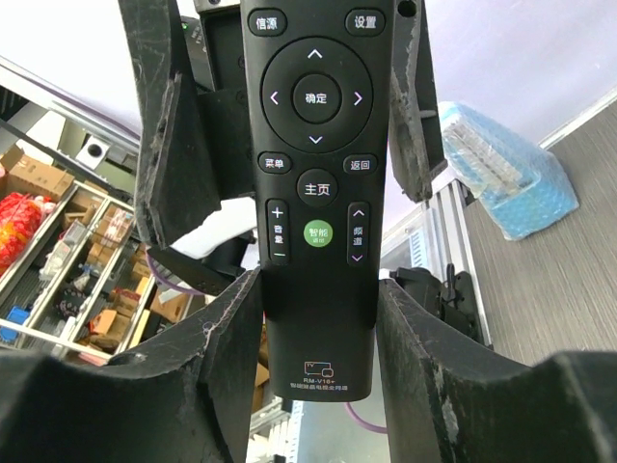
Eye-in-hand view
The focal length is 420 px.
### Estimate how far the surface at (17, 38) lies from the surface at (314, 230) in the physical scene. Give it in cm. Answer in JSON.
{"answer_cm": 77.0}

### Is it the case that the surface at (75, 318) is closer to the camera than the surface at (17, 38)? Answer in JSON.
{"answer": false}

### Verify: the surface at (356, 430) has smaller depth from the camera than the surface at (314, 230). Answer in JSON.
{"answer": false}

